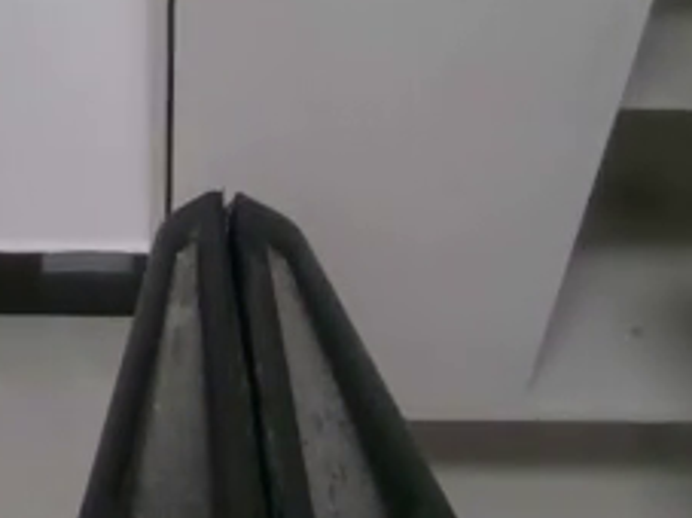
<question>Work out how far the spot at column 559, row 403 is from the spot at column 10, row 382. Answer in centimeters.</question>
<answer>Roughly 42 centimeters in a straight line.</answer>
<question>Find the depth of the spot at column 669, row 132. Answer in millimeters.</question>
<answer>The depth is 882 millimeters.</answer>
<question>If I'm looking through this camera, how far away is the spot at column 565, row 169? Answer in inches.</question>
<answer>22 inches.</answer>
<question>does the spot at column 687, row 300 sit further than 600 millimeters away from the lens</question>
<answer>Yes</answer>
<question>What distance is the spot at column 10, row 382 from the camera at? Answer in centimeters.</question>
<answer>I'd say 78 centimeters.</answer>
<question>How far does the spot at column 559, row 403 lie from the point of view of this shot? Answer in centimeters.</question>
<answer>The camera is 70 centimeters from the spot at column 559, row 403.</answer>
